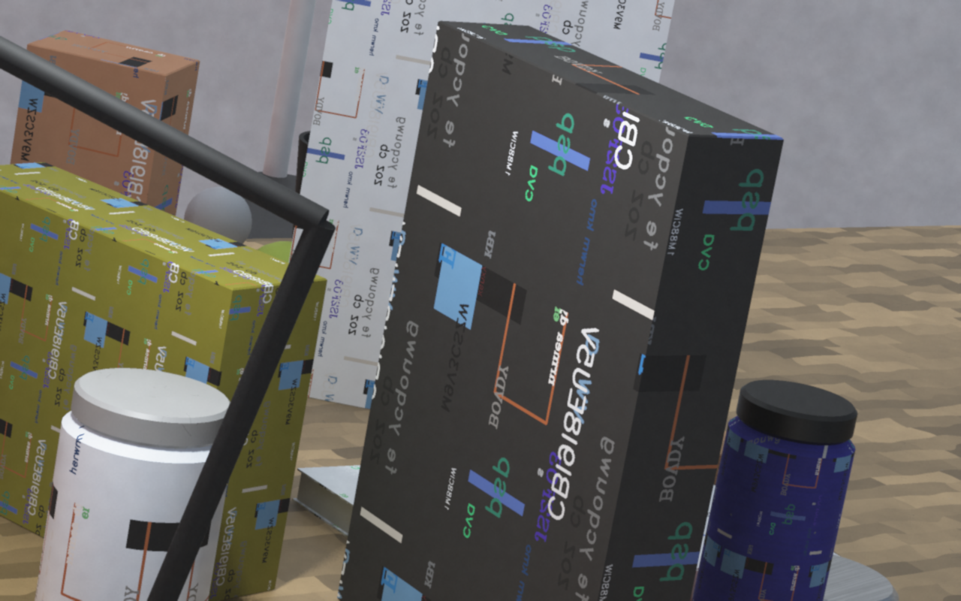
Straight-line distance, the jar seen at x=128, y=485 to the point at x=128, y=81: 0.6m.
The camera depth at the ball seen at x=221, y=213 is 2.3m.
The box seen at x=556, y=330 appears at a camera distance of 1.6m.
Along the camera's viewing axis, the point at x=899, y=80 is 4.7m out.
The jar seen at x=128, y=485 has a depth from the camera of 1.5m.
Relative to the camera, the point at x=128, y=81 sits at a depth of 2.1m.
The camera is separated from the point at x=438, y=223 by 1.6m.
